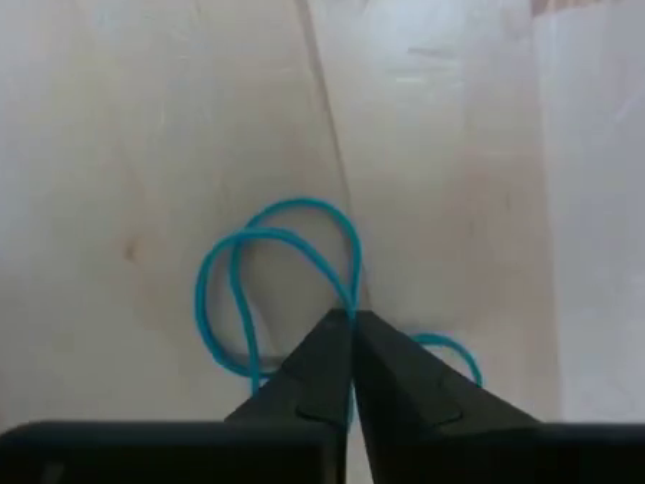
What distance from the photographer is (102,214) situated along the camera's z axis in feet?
0.328

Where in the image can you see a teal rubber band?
(263, 279)

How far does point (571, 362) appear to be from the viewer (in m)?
0.120

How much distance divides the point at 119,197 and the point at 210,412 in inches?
2.25

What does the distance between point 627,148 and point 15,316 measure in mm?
144

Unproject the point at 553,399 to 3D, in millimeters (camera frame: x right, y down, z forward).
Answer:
(60, 41, 123)

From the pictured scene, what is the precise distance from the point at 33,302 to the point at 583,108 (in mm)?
129

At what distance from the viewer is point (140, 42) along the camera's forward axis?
0.091 meters

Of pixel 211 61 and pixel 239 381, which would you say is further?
pixel 239 381

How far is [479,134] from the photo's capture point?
0.335 ft

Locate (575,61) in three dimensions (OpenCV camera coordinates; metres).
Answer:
(0.053, -0.038, 0.100)

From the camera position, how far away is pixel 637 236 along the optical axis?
112 mm

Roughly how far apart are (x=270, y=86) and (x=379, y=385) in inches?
2.44

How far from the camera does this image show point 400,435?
7.1 cm

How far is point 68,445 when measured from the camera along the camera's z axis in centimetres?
3.5

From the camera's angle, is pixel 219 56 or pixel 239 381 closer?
pixel 219 56

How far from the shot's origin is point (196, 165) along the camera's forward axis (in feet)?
0.324
